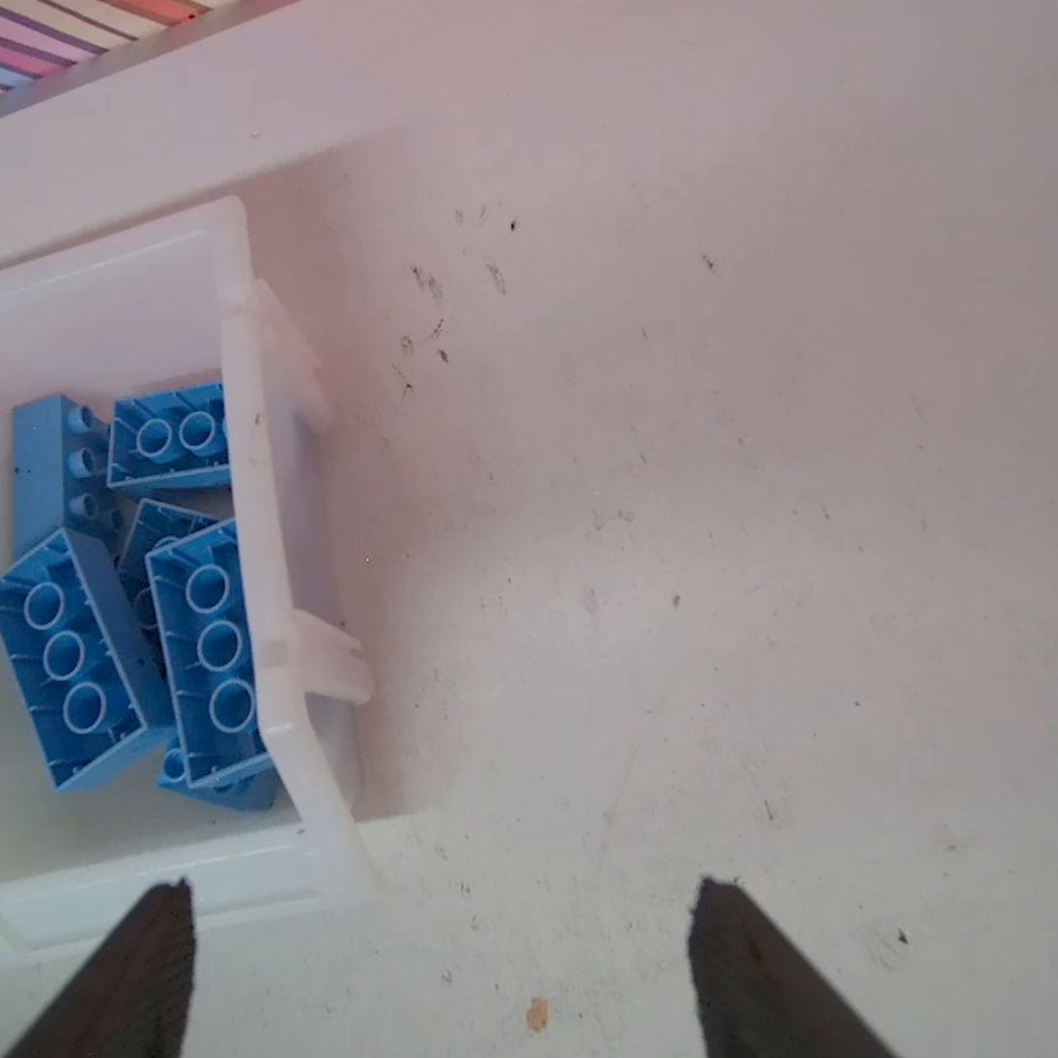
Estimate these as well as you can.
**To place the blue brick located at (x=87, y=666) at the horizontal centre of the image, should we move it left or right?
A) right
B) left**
A

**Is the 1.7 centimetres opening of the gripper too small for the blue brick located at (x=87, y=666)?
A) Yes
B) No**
A

